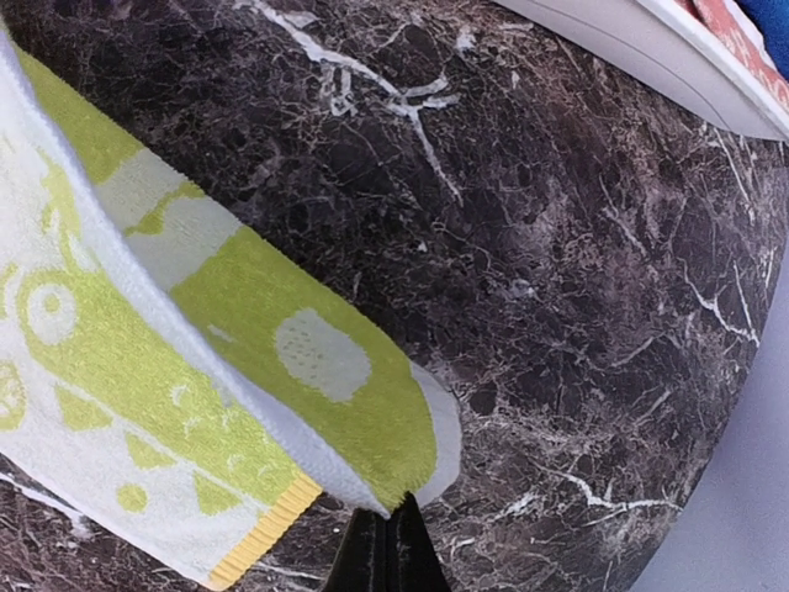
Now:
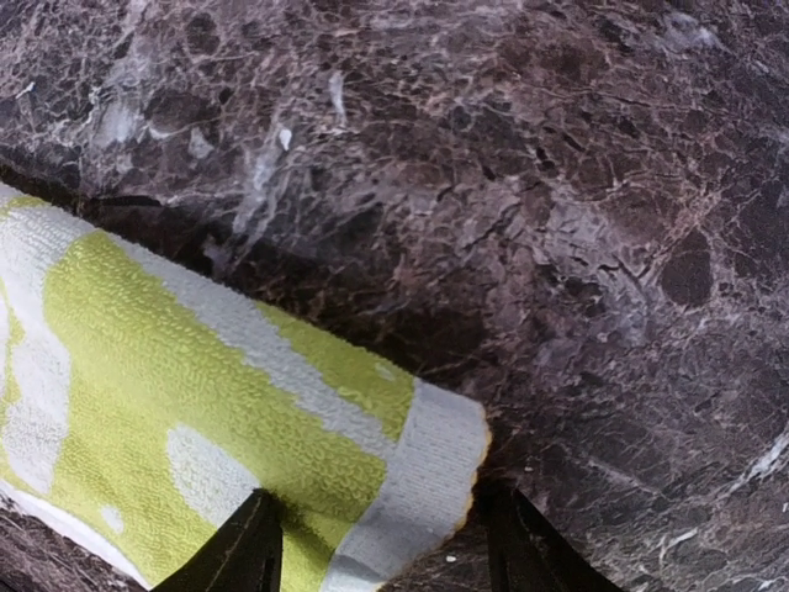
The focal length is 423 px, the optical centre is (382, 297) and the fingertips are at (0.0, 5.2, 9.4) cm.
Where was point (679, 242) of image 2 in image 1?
[483, 385]
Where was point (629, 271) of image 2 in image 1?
[455, 394]
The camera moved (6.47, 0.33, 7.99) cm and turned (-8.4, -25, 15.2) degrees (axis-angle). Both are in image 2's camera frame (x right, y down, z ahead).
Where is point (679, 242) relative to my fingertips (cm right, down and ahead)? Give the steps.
Match in image 1: (483, 385)
Lens distortion: too large to triangulate
Depth: about 7.6 cm
Right of the camera: about 6.5 cm
Down from the camera: about -1.2 cm
From the fingertips = (right, down, depth) - fingertips = (6.5, -1.2, 7.6) - (0.0, 5.2, 9.4) = (6.5, -6.4, -1.8) cm
If I closed now, would that point be between the fingertips? no
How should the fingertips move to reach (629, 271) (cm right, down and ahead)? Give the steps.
Match in image 1: (455, 394)
Lens distortion: too large to triangulate
Depth: about 7.9 cm
Right of the camera: about 5.2 cm
Down from the camera: about -0.5 cm
From the fingertips = (right, down, depth) - fingertips = (5.2, -0.5, 7.9) - (0.0, 5.2, 9.4) = (5.2, -5.7, -1.5) cm
If I closed now, would that point be between the fingertips? no
